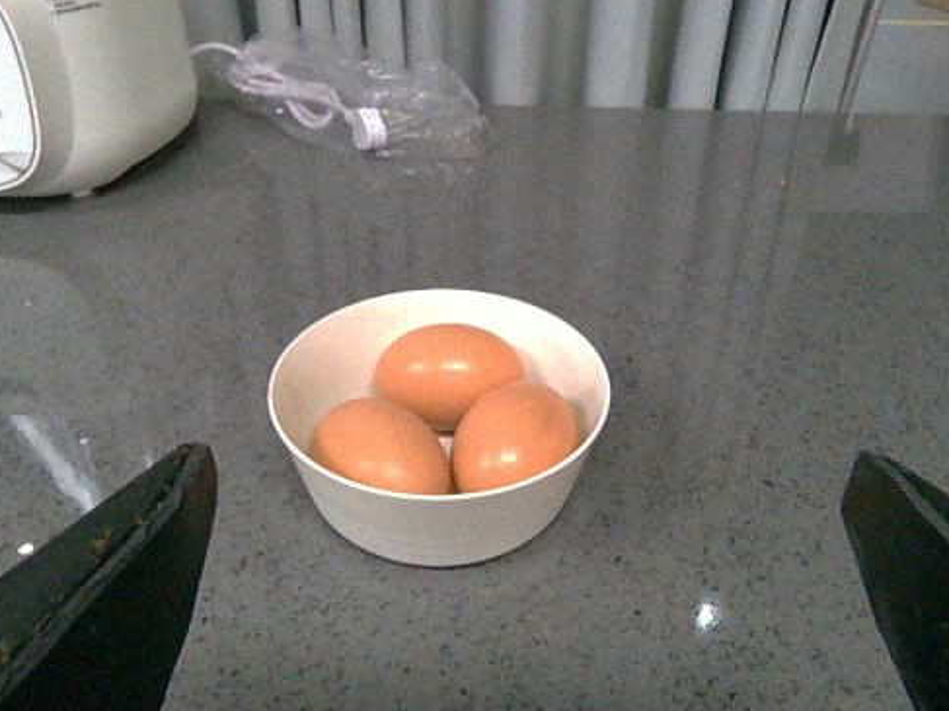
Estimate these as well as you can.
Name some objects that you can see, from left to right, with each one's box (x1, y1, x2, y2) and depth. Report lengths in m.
1. white cable: [191, 41, 355, 129]; 0.658 m
2. clear plastic bag: [195, 29, 493, 160]; 0.653 m
3. white bowl: [267, 288, 610, 567]; 0.301 m
4. brown egg: [308, 397, 450, 495]; 0.254 m
5. brown egg: [374, 323, 524, 430]; 0.294 m
6. brown egg: [450, 380, 579, 493]; 0.256 m

